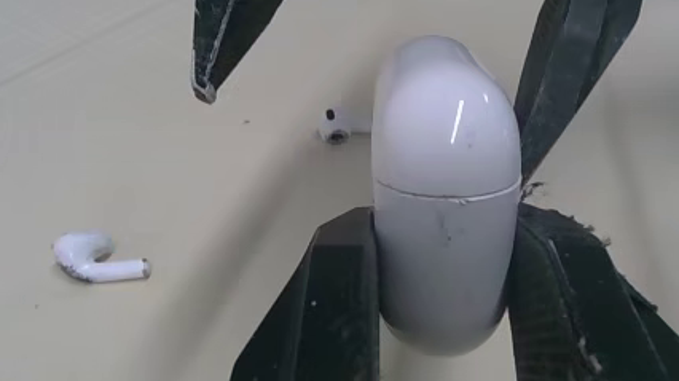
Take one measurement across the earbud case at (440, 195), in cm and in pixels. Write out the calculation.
Physical size ≈ 1.9 cm
Edges: (373, 195), (520, 195)
Size in pixels = 520 - 373 = 147 px
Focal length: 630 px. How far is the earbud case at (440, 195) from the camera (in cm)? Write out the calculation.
Distance = focal length * physical size / size in pixels = 630 * 1.9 / 147 = 8.1 cm
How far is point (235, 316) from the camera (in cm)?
19.6
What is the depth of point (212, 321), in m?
0.19
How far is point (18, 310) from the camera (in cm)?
19.1
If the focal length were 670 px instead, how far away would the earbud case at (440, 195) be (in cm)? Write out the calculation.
Distance = focal length * physical size / size in pixels = 670 * 1.9 / 147 = 8.7 cm
